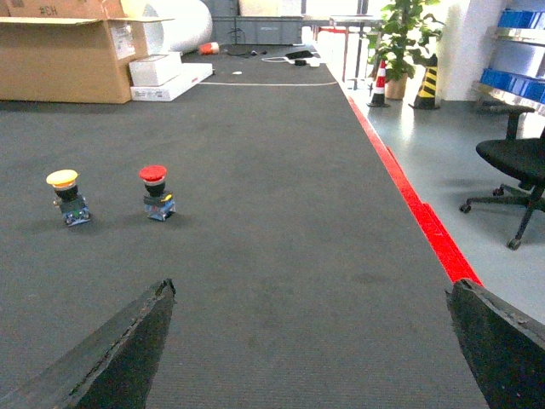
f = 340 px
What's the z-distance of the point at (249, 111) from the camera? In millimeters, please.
Approx. 1077 mm
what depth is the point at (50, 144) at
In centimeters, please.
Approx. 82.4 cm
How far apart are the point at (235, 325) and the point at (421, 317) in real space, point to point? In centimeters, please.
Approx. 20.2 cm
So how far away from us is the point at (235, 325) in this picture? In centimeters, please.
Approx. 35.9 cm
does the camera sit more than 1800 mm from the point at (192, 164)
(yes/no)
No
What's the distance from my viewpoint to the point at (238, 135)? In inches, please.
Approx. 35.1 in
